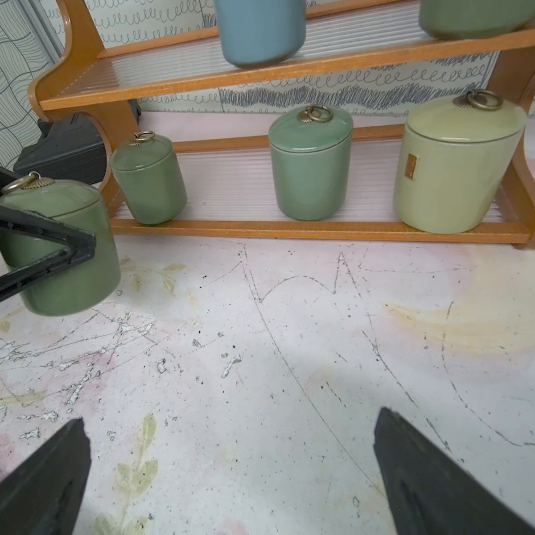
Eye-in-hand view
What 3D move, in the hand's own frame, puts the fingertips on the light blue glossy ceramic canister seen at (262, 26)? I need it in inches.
The gripper should go 0.9 inches right, 5.3 inches up and 8.6 inches forward.

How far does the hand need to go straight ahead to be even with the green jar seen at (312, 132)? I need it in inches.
9.0 inches more.

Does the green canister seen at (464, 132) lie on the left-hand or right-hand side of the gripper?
Should be right.

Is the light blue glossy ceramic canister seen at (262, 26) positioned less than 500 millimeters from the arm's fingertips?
Yep

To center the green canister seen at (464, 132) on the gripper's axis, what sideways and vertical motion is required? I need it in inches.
Aligning the claw with the green canister seen at (464, 132) in the gripper's own frame takes 6.8 inches right and 2.7 inches up.

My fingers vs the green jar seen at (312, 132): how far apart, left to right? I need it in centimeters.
Something like 7.3 centimeters right.

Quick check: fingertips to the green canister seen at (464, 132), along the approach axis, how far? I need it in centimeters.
17.8 centimeters or so.

